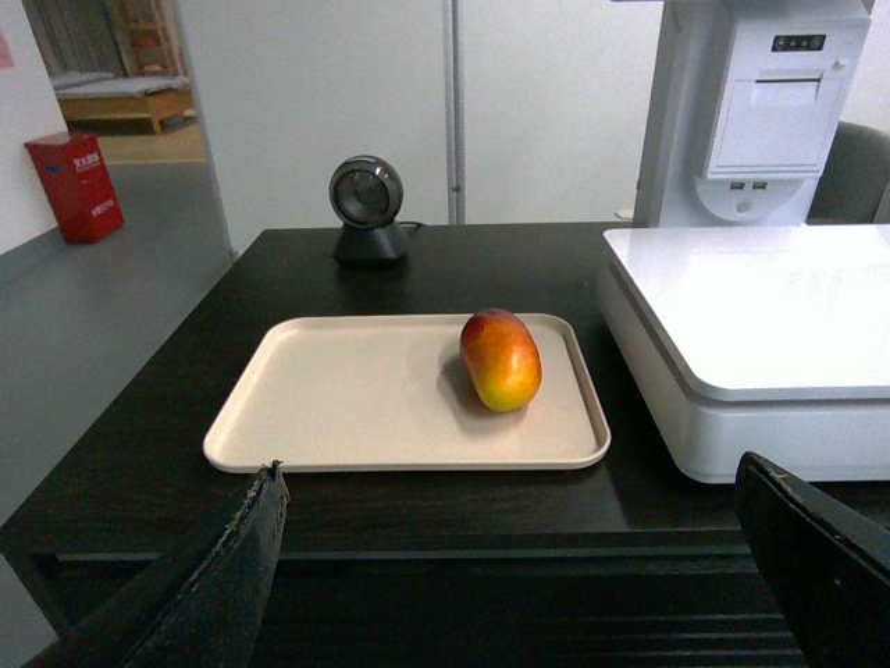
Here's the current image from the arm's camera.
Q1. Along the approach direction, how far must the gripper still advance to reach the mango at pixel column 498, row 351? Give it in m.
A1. 0.302 meters.

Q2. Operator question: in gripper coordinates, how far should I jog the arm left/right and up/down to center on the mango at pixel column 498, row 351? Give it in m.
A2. Right: 0.024 meters, down: 0.157 meters.

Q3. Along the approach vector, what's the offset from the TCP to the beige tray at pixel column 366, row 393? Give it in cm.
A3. 32.3 centimeters.

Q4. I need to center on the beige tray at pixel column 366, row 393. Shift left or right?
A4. Left.

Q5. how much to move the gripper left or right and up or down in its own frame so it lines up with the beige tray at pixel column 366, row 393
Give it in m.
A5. Left: 0.087 meters, down: 0.211 meters.

